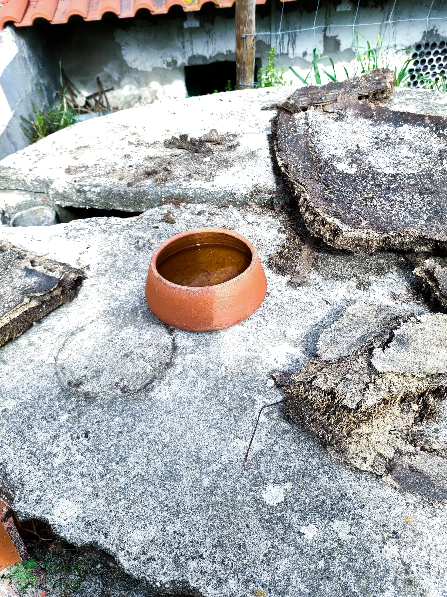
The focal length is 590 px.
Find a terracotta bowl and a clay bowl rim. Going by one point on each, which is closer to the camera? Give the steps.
Terracotta bowl: at (205, 297), depth ≈ 82.5 cm
Clay bowl rim: at (200, 231), depth ≈ 91.1 cm
Compare the depths: 82.5 < 91.1
Closer: terracotta bowl
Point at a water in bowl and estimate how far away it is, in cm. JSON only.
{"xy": [204, 265], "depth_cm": 93.3}
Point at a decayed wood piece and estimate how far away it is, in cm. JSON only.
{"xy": [305, 260], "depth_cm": 99.8}
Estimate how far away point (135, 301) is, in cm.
93.8
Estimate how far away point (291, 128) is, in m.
1.229
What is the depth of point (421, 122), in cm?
118.5
